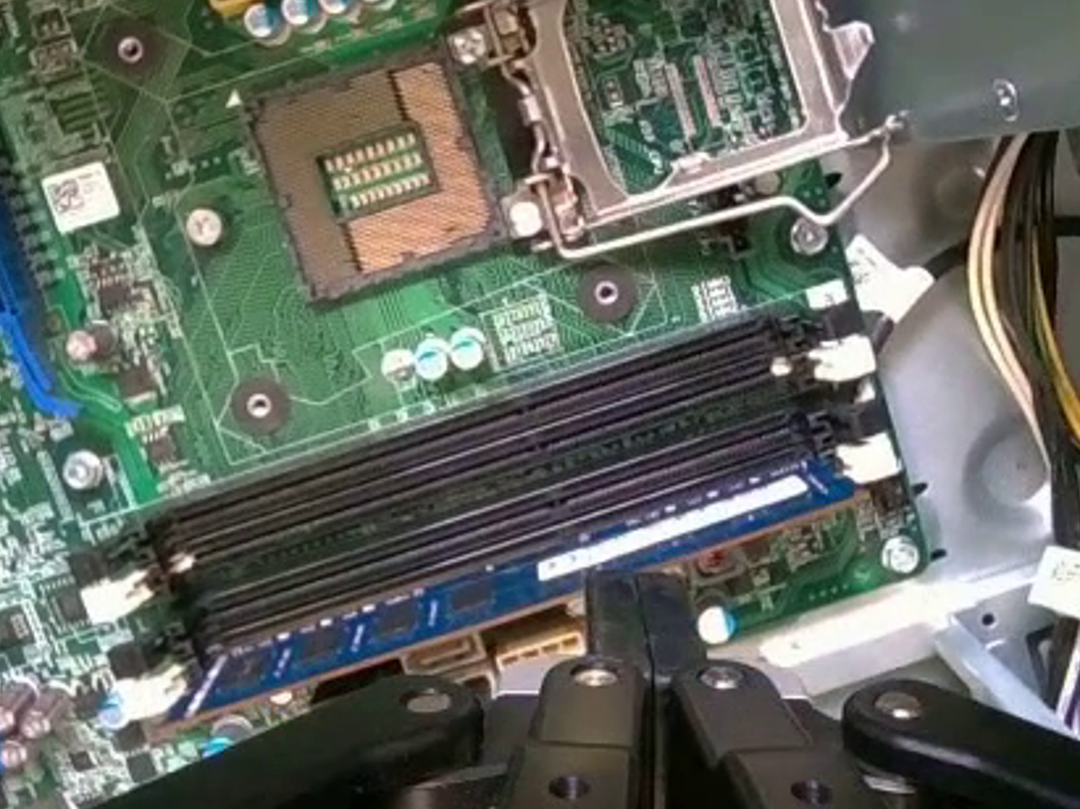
If the green motherboard seen at (195, 392) gets towed away from the middle of the image, which side goes first, left or right?
left

After a quarter turn to the left, which edge would the green motherboard seen at (195, 392) be closer to, the bottom or top?
bottom

Treating the image as a 2D array with row 0 at the bottom, is the processor socket in a higher-numbered row than the ram?
yes

